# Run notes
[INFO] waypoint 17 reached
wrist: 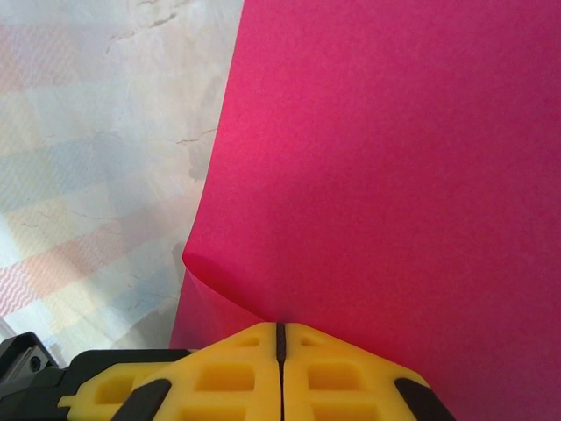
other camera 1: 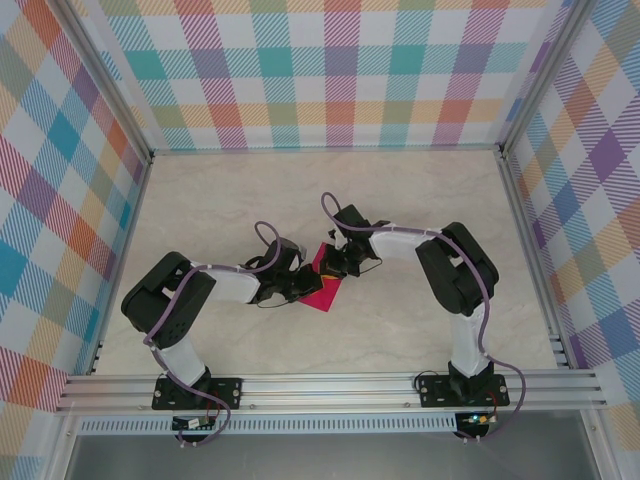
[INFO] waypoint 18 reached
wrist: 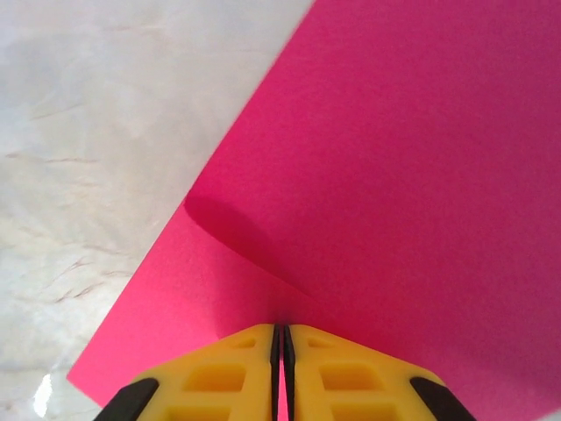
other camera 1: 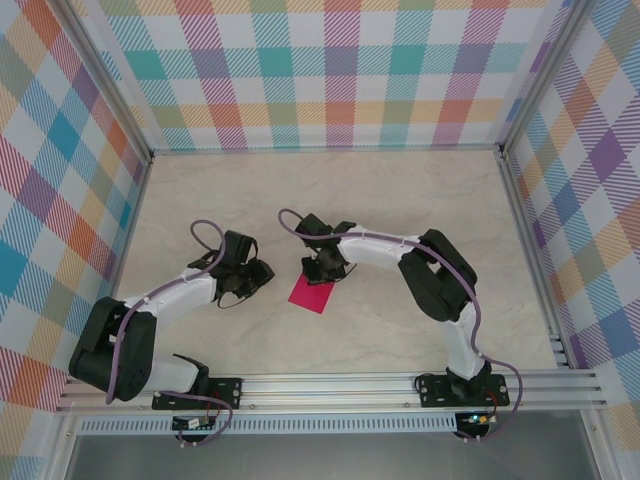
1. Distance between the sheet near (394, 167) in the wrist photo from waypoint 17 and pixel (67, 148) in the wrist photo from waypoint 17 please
approx. 12.7 cm
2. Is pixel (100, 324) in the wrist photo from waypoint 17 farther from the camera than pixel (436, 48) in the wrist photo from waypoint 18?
yes
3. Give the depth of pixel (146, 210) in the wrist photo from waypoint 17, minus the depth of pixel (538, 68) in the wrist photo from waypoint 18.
5.4 cm
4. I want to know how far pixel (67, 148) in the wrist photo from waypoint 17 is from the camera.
approx. 13.2 cm
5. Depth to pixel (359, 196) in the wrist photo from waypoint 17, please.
approx. 6.4 cm
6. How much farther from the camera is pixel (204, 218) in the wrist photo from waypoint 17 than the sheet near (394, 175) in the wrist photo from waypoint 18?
2.2 cm
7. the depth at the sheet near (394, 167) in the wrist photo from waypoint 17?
approx. 5.8 cm
